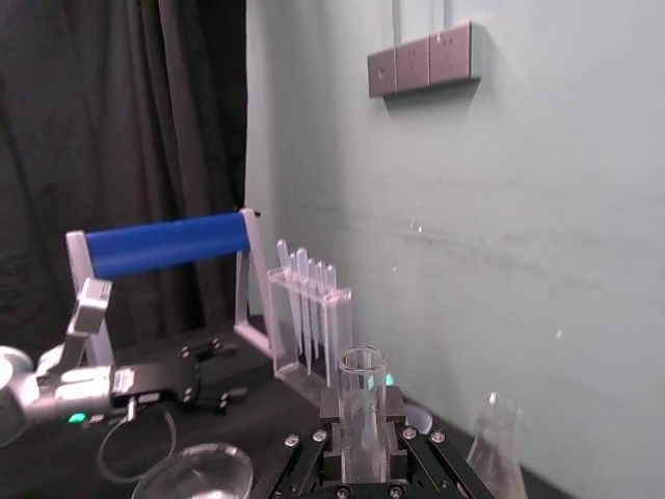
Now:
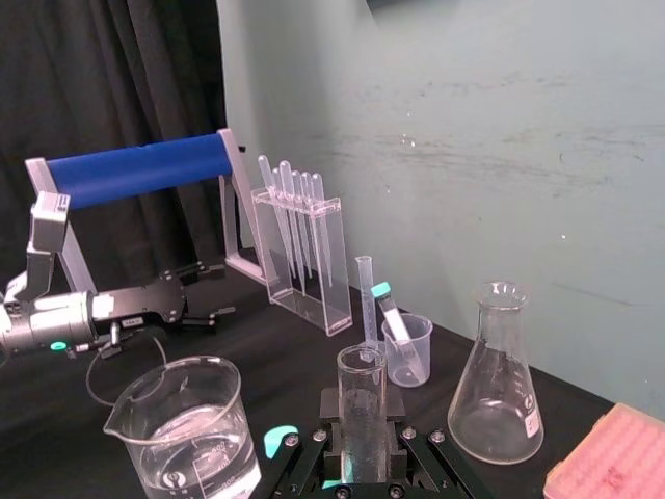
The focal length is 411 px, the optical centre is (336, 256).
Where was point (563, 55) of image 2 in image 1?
[560, 170]
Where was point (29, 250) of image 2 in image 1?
[69, 330]
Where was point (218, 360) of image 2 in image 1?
[233, 451]
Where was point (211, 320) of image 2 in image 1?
[223, 401]
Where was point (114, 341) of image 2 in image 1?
[130, 416]
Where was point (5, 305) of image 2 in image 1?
[37, 377]
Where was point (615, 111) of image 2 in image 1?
[607, 224]
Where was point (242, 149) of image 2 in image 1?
[258, 214]
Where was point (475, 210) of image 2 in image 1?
[477, 297]
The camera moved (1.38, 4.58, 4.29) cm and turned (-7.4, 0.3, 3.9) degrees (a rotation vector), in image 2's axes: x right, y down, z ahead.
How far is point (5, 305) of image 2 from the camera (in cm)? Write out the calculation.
Match in image 1: (37, 377)
Lens distortion: small
Without the rotation = (37, 377) rotated by (7.4, -0.3, -3.9) degrees = (50, 341)
Shift in x = 50 - 5 = 45 px
Pixels from centre = 50 - 336 = -286 px
Depth = (focal length · move right - pixels from centre · move ahead) / shift = (411 · 1.38 - (-286) · 4.29) / 45 = (567.18 - (-1226.94)) / 45 = 1794.12 / 45 = 39.9 cm
